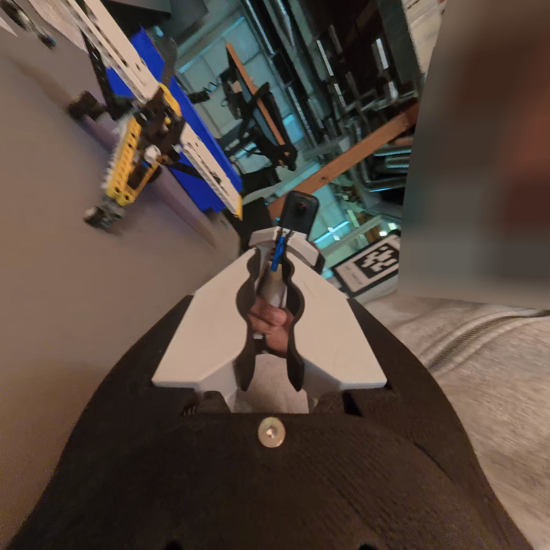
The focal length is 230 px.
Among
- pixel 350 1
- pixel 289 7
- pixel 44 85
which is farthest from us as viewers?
pixel 289 7

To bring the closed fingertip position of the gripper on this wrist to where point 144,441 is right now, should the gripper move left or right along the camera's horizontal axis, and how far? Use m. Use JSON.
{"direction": "left", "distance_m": 0.027}

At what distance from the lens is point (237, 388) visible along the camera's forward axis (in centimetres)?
7.2

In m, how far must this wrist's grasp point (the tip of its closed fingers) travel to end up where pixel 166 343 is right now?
0.093

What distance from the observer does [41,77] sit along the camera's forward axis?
0.243 metres

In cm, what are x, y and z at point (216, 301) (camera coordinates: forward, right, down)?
(9.3, -2.4, 1.1)

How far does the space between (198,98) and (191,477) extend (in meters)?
4.837

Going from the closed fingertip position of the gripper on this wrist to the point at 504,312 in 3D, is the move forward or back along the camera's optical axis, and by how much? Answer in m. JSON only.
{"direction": "forward", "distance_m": 0.030}

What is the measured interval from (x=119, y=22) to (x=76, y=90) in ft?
7.435

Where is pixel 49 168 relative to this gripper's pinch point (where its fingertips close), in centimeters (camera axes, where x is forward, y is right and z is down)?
(2.9, -17.7, -6.9)

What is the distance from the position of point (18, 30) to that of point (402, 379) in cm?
47.9

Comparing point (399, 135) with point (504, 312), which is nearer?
point (504, 312)

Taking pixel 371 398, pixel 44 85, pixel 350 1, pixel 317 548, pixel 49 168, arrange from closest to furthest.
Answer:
pixel 317 548 < pixel 371 398 < pixel 49 168 < pixel 44 85 < pixel 350 1

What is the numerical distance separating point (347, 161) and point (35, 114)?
10.105 ft

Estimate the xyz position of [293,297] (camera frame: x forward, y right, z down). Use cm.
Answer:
(10.5, 0.8, 1.0)

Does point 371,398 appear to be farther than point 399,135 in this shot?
No

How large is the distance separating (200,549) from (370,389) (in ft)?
0.156

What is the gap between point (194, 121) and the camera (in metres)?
0.418

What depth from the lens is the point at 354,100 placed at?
3907mm

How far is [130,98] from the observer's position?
24.5cm

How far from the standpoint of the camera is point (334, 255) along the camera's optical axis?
16.121 ft

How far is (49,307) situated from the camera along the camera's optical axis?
124 millimetres

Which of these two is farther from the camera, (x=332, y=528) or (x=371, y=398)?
(x=371, y=398)

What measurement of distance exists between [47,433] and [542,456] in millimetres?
216

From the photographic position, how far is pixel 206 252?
1.256ft

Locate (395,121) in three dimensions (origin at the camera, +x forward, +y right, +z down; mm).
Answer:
(2683, 1397, -1781)

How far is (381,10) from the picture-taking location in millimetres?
2059
